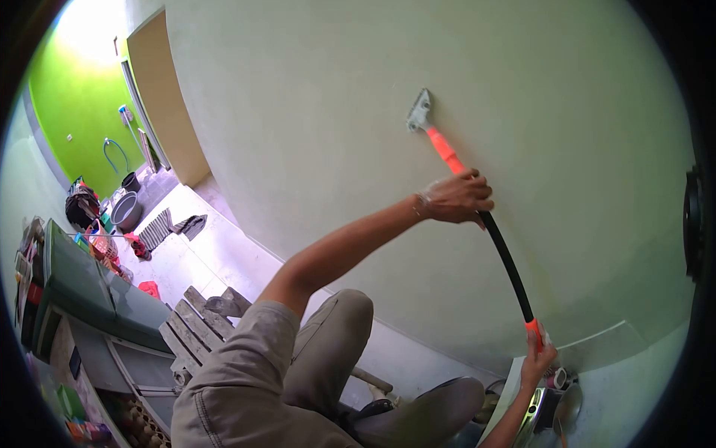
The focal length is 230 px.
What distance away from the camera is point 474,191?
37.7 cm

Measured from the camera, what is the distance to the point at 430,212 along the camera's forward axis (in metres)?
0.402

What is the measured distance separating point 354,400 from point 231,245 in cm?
171.4

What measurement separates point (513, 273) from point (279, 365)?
43.7cm

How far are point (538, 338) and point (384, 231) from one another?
0.417 m

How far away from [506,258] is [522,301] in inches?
4.13

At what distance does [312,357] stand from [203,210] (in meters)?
2.426

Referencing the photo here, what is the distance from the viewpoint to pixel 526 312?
1.194ft

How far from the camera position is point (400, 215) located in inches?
15.38

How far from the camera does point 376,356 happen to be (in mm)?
1501

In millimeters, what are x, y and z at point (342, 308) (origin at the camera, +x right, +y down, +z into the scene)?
(-31, 170, 440)

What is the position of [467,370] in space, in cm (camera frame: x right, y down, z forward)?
(93.0, 122.0, 148.8)

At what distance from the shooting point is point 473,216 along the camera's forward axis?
400mm

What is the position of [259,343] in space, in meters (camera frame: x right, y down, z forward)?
(-0.107, 0.131, 0.211)

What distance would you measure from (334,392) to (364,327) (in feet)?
0.574

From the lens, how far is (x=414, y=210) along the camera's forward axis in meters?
0.396

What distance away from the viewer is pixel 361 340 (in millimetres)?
448

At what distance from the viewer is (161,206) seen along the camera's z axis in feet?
6.931
